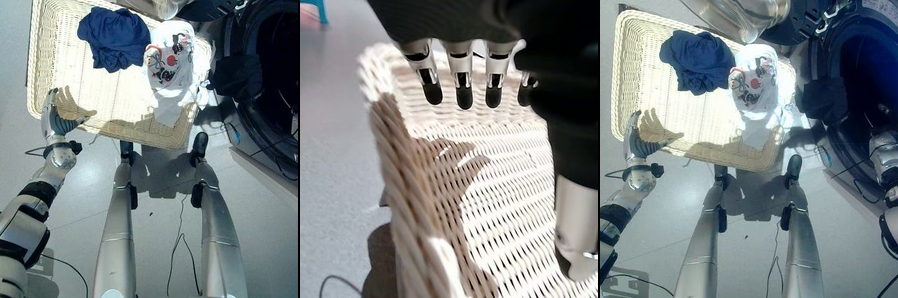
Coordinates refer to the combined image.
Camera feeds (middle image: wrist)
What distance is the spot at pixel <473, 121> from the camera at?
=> 22.5 centimetres
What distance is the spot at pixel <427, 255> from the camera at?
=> 7.7 centimetres
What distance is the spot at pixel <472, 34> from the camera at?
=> 7.6 centimetres
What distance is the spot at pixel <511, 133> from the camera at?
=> 23.5 centimetres
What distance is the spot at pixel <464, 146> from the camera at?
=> 19.8 centimetres
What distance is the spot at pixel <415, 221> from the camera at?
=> 8.4 centimetres
